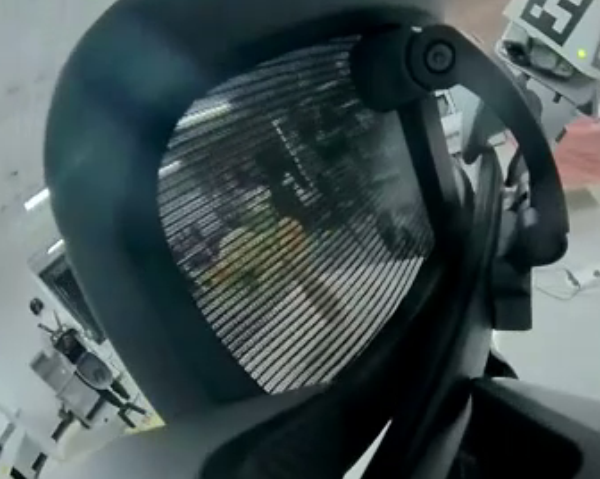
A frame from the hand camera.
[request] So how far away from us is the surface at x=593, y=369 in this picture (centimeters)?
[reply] Depth: 54.5 centimeters.
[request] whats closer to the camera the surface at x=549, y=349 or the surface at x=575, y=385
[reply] The closer one is the surface at x=575, y=385.
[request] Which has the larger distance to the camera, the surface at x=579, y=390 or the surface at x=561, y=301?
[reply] The surface at x=561, y=301 is farther.
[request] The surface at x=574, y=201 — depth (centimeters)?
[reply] Close to 122.1 centimeters.
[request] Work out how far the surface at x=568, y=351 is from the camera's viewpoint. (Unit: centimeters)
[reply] Around 67.3 centimeters.
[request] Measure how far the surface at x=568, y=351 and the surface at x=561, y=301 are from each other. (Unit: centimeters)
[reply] I get 28.7 centimeters.
